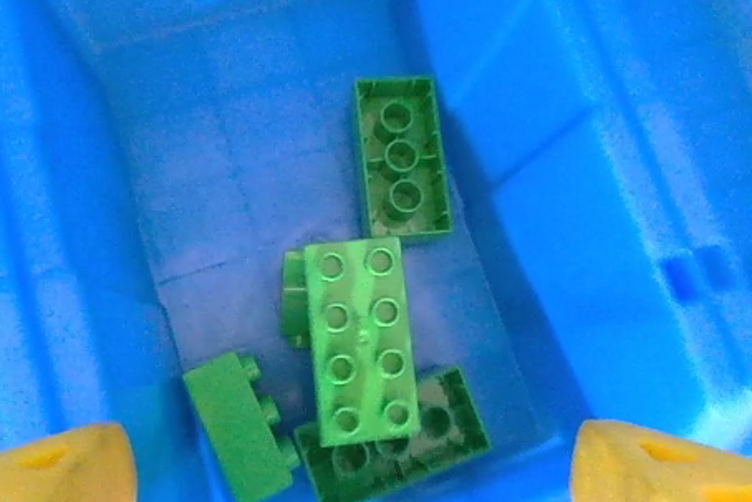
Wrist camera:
### gripper left of the green lego at pixel (259, 459)? Reply YES or NO.
NO.

### For the long green brick at pixel (398, 120) to end up at the green lego at pixel (259, 459), does it shift right or left?
Left.

### In screen terms, is the long green brick at pixel (398, 120) up or down from the green lego at pixel (259, 459)?
Up.

